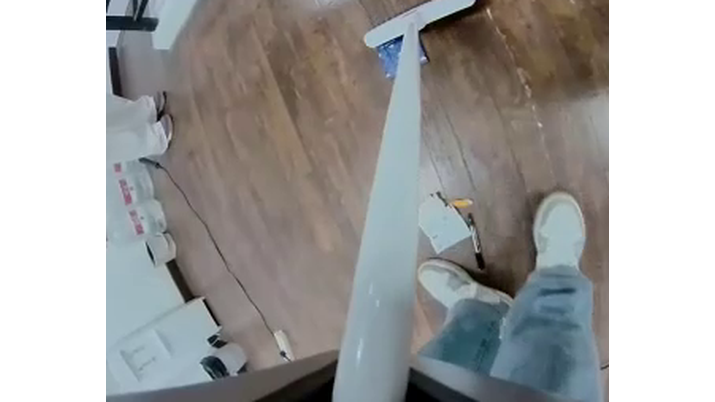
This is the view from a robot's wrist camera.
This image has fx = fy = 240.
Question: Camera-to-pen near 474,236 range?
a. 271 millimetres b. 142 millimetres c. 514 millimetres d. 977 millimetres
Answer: c. 514 millimetres

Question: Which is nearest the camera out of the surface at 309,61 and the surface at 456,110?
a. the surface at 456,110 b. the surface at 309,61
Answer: a. the surface at 456,110

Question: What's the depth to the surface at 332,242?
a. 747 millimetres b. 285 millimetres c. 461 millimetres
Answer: a. 747 millimetres

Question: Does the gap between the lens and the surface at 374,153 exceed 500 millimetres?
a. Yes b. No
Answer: a. Yes

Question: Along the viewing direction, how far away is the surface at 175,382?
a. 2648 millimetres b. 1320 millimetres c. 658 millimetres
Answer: b. 1320 millimetres

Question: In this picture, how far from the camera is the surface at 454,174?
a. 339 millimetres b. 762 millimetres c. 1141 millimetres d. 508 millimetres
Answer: d. 508 millimetres

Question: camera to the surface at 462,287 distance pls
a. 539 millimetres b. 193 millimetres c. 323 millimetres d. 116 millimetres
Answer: a. 539 millimetres

